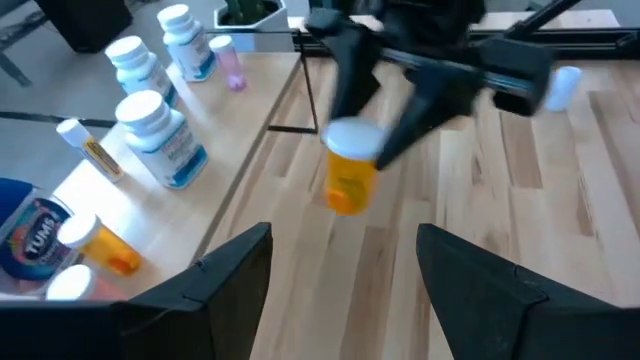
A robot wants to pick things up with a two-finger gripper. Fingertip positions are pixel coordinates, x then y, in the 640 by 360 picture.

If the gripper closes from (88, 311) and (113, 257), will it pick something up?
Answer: No

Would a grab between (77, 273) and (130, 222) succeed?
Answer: Yes

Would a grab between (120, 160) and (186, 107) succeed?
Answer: Yes

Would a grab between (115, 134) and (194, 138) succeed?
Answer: Yes

